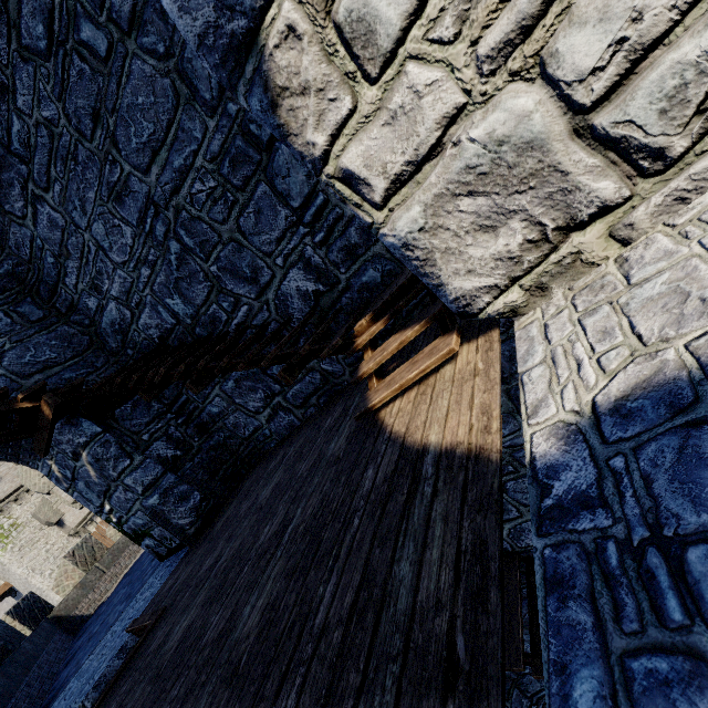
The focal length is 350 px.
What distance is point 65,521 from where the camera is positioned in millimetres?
29609

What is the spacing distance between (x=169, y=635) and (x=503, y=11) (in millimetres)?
5002

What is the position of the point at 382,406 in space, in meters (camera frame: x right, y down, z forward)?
(0.25, 0.47, 3.16)

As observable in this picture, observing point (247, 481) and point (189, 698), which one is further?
point (247, 481)

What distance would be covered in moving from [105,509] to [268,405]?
371 centimetres

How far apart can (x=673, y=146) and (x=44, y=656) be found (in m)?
13.8

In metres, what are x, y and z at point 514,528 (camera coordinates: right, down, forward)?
(2.53, 2.74, 5.57)

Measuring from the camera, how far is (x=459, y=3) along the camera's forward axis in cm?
160

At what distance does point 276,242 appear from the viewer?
4332 mm

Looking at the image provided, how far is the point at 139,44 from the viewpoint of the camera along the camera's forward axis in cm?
366

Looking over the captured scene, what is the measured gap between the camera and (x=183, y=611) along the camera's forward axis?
11.4ft

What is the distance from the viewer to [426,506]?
1.62 meters

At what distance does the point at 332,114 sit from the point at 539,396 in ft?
6.06

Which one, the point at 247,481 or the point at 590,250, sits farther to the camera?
the point at 247,481

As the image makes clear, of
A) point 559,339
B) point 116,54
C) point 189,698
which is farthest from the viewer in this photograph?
point 116,54

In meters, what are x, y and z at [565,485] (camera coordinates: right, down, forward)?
(0.69, 0.42, 1.15)

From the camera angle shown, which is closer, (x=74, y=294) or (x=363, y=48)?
(x=363, y=48)

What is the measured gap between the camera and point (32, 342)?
5930 millimetres

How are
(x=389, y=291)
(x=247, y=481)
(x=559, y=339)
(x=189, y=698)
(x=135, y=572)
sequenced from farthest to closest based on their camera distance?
(x=135, y=572) > (x=247, y=481) > (x=389, y=291) > (x=189, y=698) > (x=559, y=339)

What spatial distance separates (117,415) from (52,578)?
3537 centimetres

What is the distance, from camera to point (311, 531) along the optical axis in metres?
2.43

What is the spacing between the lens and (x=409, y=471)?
6.41ft

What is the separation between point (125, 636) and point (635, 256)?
700 centimetres
